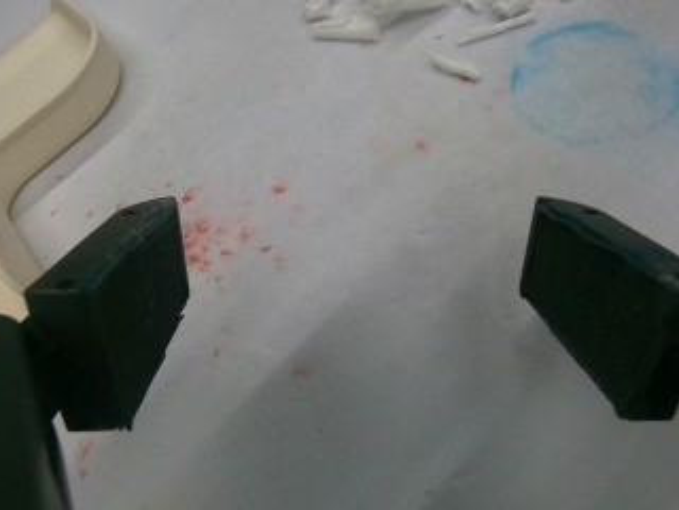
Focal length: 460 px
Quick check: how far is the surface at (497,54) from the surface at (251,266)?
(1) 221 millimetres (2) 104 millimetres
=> 2
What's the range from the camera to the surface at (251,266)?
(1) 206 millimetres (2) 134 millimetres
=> 2
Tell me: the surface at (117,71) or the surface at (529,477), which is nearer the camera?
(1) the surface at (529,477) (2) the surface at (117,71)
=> 1
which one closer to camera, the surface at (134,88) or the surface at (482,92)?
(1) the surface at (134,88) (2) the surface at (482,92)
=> 2
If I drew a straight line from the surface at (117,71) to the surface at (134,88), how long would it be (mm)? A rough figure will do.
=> 10 millimetres
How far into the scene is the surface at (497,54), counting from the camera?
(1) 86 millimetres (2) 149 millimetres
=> 2
